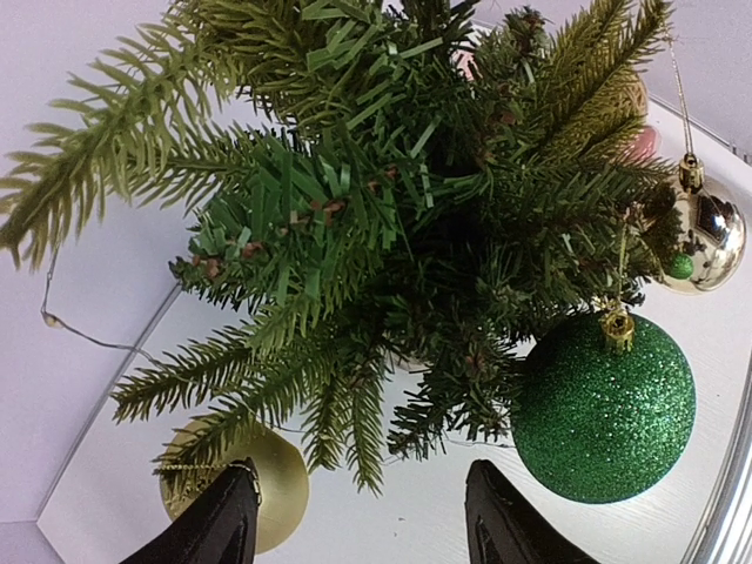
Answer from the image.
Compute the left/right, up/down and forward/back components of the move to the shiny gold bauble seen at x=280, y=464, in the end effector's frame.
Left 3.0 centimetres, down 2.8 centimetres and forward 2.6 centimetres.
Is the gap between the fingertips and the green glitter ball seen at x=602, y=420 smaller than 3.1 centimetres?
No.
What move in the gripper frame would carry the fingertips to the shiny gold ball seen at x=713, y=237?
Right 15.3 centimetres, up 4.7 centimetres and forward 6.2 centimetres.
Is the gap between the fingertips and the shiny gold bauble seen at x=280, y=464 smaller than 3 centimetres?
No.
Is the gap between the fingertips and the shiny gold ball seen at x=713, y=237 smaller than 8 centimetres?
No.
